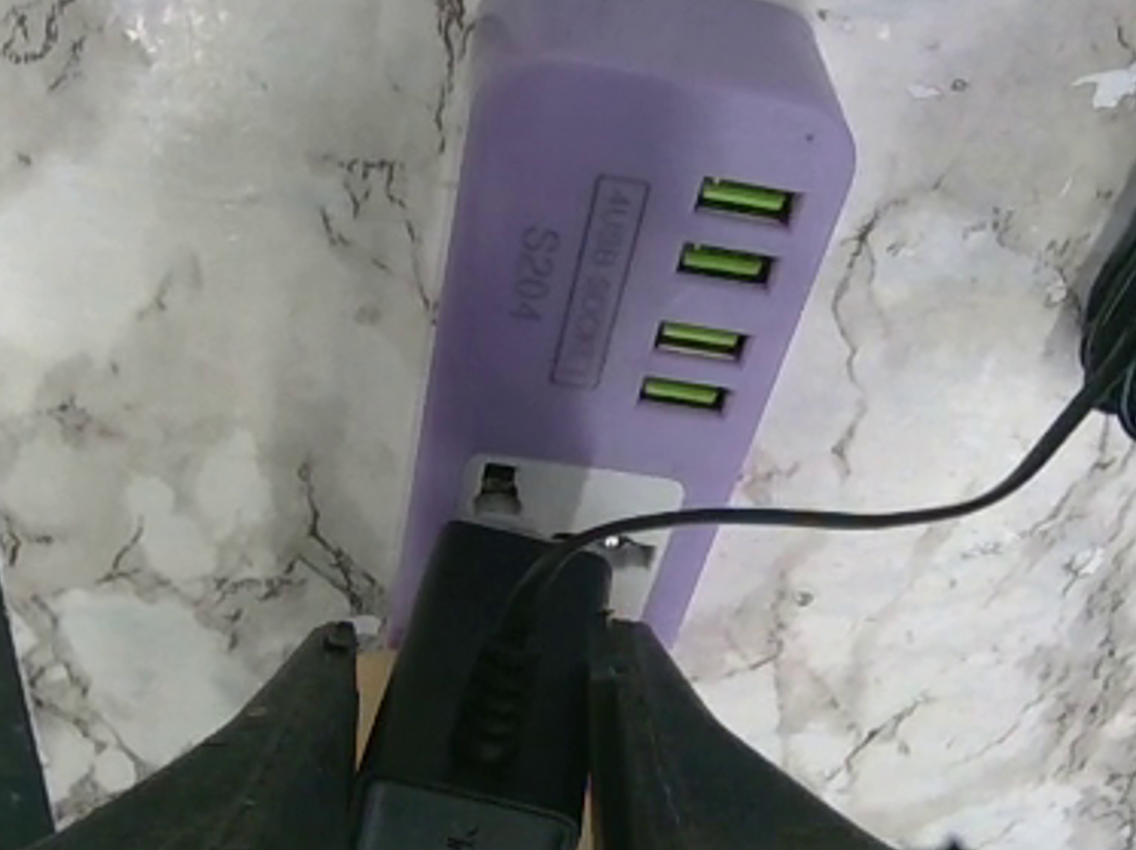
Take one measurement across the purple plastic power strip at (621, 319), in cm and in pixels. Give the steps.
Actual span ~ 4.7 cm
Edge pixels: (442, 294), (786, 343)
Apparent span = sqrt((786 - 442)**2 + (343 - 294)**2) = 347 px
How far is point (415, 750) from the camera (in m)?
0.138
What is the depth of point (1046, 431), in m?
0.206
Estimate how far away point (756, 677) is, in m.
0.260
